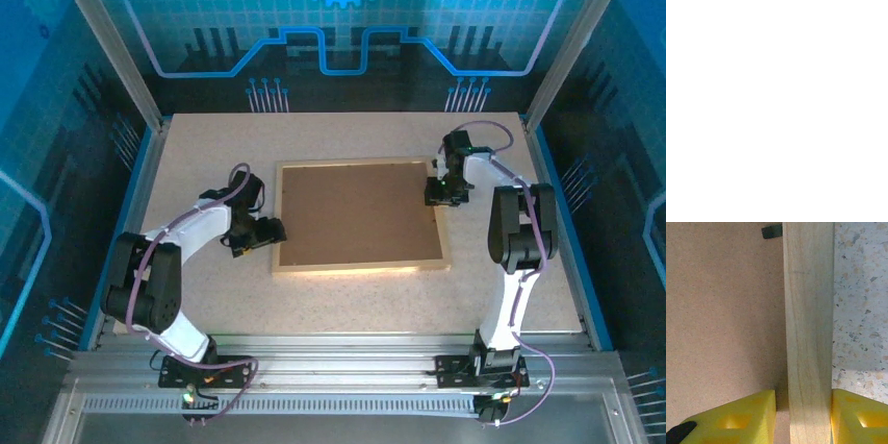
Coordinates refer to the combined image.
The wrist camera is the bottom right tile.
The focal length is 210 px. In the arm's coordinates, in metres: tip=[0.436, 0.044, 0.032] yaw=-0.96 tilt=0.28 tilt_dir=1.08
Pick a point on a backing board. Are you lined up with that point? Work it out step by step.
Backing board: at (704, 300)
Where the gripper would land: (802, 399)
Gap right in the image ≈ -0.053 m
Gap up in the image ≈ 0.043 m
Image right, in the arm's axes = (cos(yaw), sin(yaw)) = (cos(-0.96), sin(-0.96)) = (0.574, -0.819)
Image up, in the arm's axes = (-sin(yaw), cos(yaw)) = (0.819, 0.574)
Move = gap right × image right + gap up × image up = -0.053 × (0.574, -0.819) + 0.043 × (0.819, 0.574) = (0.005, 0.068) m
New position = tip + move = (0.436, 0.044) + (0.005, 0.068) = (0.441, 0.112) m
Distance to move = √(0.005² + 0.068²) = 0.068 m
Lined up (within 0.02 m)? 0.068 ≥ 0.02, so no
